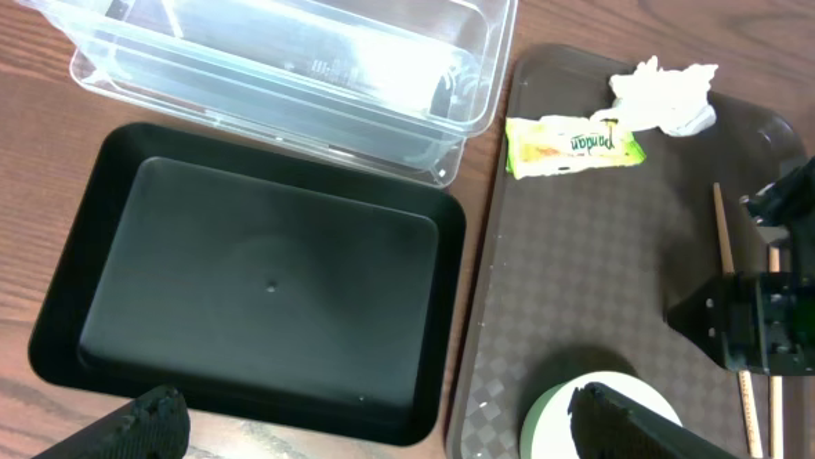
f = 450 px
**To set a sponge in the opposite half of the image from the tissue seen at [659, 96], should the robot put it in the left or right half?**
Left.

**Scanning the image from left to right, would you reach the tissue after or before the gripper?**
After.

